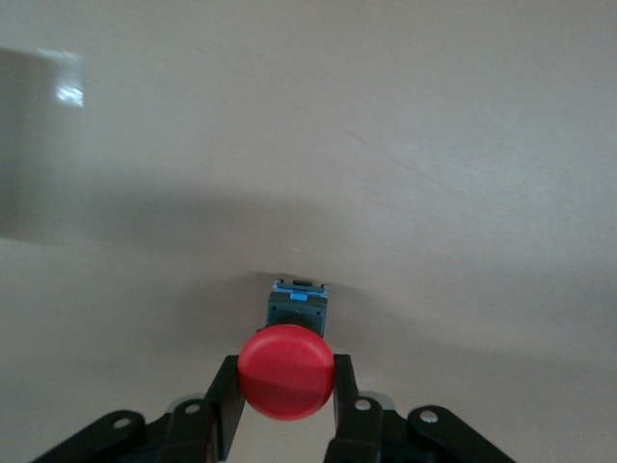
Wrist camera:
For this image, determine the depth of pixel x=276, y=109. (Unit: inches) around 8.8 in
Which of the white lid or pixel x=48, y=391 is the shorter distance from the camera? not visible
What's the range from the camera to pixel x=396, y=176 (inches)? around 9.0 in
